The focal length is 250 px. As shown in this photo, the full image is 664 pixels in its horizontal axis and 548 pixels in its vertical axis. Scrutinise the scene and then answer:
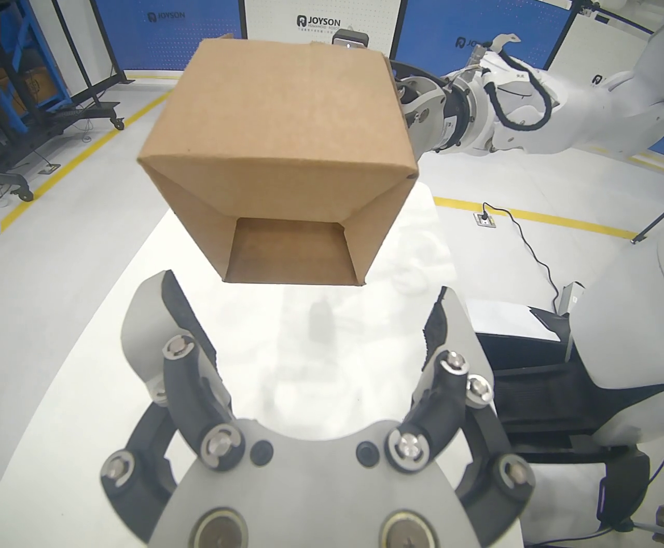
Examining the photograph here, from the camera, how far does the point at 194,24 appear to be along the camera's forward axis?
7.245 ft

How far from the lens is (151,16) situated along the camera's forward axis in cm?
216.6

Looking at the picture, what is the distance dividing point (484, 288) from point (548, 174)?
163.4 centimetres

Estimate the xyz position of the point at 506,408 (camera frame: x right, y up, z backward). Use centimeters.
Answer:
(49.6, -34.1, -62.2)

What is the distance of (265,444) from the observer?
2.23 inches

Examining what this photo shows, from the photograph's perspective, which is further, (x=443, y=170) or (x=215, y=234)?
(x=443, y=170)

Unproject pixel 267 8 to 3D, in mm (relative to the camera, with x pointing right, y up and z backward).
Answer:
(-447, 2442, -2071)

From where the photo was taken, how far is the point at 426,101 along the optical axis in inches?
7.38

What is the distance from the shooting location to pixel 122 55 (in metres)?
2.464

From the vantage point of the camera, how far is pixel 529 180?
1907 millimetres

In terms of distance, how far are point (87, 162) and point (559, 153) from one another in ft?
13.382

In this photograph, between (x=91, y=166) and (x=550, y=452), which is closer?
(x=550, y=452)

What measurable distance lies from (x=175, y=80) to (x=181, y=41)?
1.394 feet

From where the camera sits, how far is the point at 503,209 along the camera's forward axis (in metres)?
1.653

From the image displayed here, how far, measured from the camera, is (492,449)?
0.223 feet

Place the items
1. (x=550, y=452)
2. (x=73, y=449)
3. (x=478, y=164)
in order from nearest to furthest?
(x=73, y=449), (x=550, y=452), (x=478, y=164)
